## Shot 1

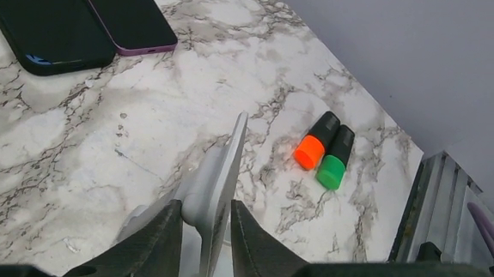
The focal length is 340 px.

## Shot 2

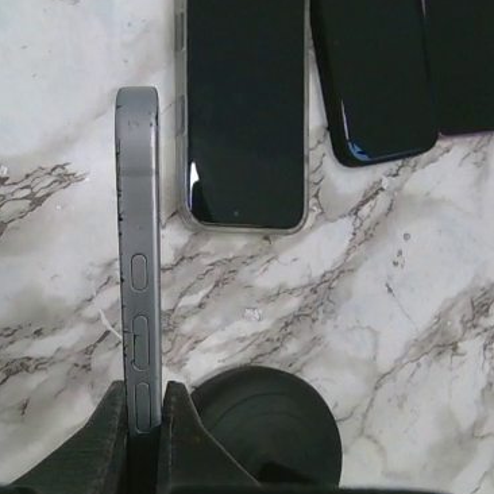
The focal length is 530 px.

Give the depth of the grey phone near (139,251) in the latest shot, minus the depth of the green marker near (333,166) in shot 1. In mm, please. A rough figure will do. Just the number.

-256

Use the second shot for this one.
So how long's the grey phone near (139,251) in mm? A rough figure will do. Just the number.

67

